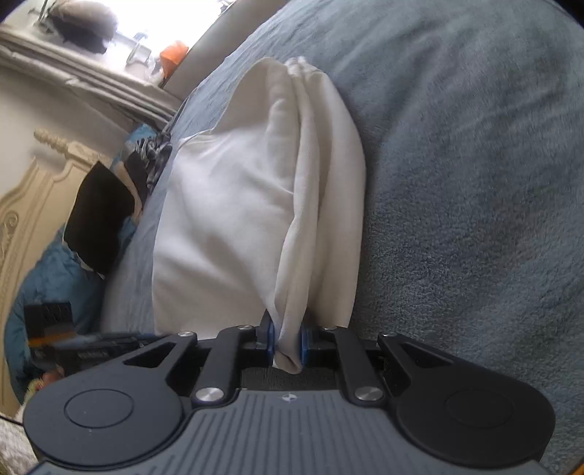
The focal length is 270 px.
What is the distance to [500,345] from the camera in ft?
0.26

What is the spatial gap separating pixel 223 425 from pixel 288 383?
4.39 inches

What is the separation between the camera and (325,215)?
0.522 ft

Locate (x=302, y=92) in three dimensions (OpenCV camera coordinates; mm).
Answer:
(10, -132, 206)

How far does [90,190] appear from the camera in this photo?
667mm

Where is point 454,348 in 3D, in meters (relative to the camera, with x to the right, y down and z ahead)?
(0.071, 0.044, 0.095)

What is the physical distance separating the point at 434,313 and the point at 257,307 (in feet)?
0.31

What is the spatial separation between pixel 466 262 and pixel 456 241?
1.2 cm

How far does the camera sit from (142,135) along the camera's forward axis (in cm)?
111.0

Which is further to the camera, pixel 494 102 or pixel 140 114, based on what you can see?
pixel 140 114

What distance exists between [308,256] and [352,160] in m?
0.08

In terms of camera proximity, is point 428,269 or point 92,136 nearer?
point 428,269

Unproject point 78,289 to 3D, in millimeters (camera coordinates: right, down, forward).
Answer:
(-746, 154, 727)

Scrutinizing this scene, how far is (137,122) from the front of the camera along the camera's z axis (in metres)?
1.47

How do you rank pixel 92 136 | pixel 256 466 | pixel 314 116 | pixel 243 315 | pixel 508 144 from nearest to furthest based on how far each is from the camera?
pixel 256 466, pixel 508 144, pixel 243 315, pixel 314 116, pixel 92 136

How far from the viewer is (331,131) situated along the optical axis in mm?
183

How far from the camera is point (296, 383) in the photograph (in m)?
0.14

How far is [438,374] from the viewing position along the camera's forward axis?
5.6 centimetres

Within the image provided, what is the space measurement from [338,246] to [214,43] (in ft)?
5.91

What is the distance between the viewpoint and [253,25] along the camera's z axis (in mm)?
1196

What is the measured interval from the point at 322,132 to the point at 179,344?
0.17m

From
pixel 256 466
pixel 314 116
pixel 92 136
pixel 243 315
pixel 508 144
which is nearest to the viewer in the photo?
pixel 256 466

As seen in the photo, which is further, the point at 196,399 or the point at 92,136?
the point at 92,136
